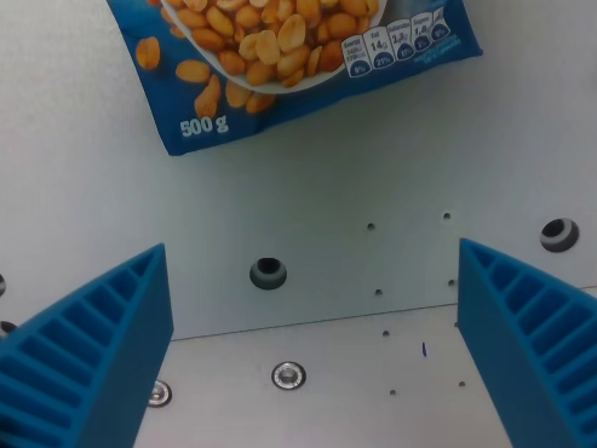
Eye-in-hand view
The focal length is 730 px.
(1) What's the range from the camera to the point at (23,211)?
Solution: ~343 mm
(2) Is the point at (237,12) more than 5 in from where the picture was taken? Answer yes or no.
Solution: Yes
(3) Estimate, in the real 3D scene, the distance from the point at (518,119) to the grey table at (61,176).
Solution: ~207 mm
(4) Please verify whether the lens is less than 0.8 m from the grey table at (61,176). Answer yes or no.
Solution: Yes
